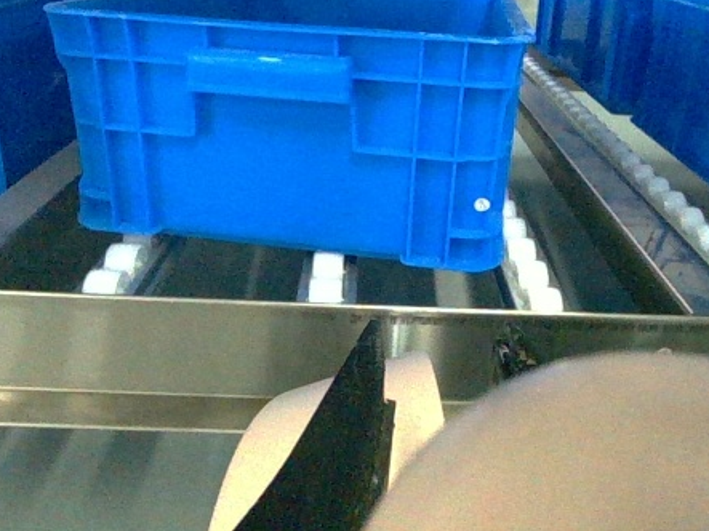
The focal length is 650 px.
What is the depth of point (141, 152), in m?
0.432
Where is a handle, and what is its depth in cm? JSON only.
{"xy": [216, 72], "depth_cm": 38.8}
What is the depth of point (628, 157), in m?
0.717
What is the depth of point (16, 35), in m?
0.490
